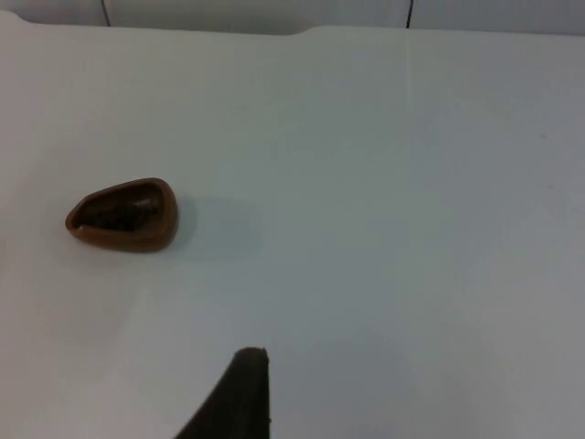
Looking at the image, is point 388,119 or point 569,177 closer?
point 569,177

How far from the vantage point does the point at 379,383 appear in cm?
40.8

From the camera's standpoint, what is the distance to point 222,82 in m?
0.65

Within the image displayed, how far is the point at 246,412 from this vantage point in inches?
3.54

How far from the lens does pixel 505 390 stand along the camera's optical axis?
1.324ft

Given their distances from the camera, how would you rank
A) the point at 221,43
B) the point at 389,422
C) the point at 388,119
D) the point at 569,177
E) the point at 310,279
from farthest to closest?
the point at 221,43 > the point at 388,119 > the point at 569,177 > the point at 310,279 > the point at 389,422

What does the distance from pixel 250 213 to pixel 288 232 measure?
42 mm

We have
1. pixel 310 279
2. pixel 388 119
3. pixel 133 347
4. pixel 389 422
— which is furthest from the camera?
pixel 388 119

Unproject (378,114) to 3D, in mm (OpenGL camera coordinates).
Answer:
(95, 132, -610)

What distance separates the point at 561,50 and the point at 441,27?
148 millimetres

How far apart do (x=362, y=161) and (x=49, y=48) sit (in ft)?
1.37

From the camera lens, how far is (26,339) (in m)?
0.43

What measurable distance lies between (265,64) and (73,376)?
0.42 meters

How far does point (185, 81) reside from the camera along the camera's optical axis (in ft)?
2.12

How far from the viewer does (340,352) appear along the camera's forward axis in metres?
0.42

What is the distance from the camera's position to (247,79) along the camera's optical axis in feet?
2.14

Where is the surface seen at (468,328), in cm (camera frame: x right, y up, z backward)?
(13.8, -7.3, -43.7)

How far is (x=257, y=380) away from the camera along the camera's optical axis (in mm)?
100

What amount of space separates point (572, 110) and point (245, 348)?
451 millimetres

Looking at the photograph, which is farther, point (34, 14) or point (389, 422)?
point (34, 14)

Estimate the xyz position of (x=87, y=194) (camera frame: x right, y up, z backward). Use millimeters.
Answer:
(-193, 39, -531)

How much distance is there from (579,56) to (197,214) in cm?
50.7
